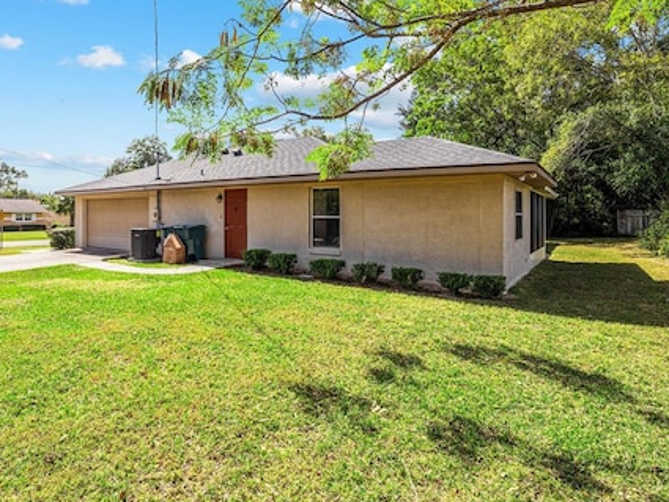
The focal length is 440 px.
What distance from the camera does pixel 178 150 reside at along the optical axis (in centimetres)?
526

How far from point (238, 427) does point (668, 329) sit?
650cm

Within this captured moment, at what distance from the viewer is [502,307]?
7936 mm

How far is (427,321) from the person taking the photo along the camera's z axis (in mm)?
6690

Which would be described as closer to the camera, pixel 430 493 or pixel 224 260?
pixel 430 493

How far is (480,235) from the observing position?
30.4 feet

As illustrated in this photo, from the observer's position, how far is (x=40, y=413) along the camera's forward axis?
11.4ft

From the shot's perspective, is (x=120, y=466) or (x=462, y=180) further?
(x=462, y=180)

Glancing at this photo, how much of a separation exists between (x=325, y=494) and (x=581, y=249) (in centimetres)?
1983

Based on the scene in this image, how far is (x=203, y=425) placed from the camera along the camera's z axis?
11.2 feet

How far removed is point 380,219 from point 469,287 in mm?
2477

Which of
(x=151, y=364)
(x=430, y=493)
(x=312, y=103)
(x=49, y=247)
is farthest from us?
(x=49, y=247)

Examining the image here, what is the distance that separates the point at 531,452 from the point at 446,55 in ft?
17.4

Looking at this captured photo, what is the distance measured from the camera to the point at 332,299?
7.97 meters

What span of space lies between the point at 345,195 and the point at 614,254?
12.4 metres

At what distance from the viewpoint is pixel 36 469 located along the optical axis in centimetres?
277

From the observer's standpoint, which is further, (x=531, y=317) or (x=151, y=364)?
(x=531, y=317)

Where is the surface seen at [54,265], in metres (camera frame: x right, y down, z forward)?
(-7.97, 0.39, 11.68)

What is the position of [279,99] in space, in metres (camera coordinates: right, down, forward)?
(-0.73, -1.97, 5.50)

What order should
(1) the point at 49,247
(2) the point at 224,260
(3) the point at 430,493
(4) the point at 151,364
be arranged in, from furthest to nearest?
(1) the point at 49,247, (2) the point at 224,260, (4) the point at 151,364, (3) the point at 430,493

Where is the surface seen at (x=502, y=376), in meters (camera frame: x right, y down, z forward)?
(1.67, 1.26, 4.70)

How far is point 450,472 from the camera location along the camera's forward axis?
303 centimetres

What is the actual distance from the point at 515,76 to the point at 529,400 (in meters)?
23.0
